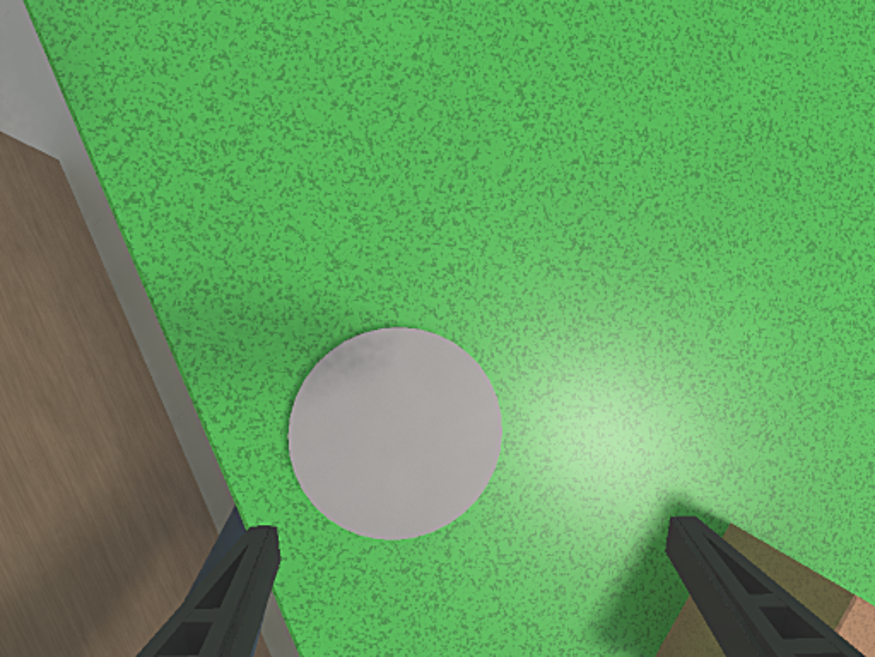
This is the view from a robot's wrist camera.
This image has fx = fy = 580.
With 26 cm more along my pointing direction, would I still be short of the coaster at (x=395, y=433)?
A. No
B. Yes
A. No
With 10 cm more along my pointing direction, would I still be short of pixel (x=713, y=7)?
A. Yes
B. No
A. Yes
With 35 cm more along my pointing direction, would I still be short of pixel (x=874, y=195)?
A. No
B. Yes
A. No
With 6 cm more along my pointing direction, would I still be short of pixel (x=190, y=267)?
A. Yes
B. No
A. Yes
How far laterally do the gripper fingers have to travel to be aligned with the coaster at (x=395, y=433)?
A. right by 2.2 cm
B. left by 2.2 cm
B. left by 2.2 cm
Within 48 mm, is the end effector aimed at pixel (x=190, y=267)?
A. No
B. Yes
A. No
